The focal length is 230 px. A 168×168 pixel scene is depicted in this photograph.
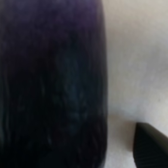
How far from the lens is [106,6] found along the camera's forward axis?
0.13 meters

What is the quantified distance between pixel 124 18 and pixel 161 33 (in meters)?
0.03

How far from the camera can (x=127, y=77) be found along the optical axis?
0.14 meters

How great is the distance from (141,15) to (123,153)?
3.54 inches

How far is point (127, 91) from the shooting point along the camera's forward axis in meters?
0.14

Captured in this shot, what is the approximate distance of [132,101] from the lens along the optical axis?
0.484ft

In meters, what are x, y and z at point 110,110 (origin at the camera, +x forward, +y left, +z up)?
(0.147, -0.017, -0.017)

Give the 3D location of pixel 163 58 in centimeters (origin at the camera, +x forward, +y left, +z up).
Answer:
(14.5, -4.9, 1.6)

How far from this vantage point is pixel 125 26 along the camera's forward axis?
0.14 metres

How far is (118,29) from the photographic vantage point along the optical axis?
0.14 m

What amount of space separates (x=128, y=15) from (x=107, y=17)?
1.3cm

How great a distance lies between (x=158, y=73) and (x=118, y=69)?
0.03m

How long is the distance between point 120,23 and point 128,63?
0.02 m

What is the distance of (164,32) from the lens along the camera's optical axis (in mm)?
142

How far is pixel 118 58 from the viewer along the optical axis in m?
0.14

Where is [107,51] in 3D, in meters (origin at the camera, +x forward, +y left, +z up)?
(0.136, -0.014, 0.019)

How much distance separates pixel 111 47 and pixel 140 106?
43mm

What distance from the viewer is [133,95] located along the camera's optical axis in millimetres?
146
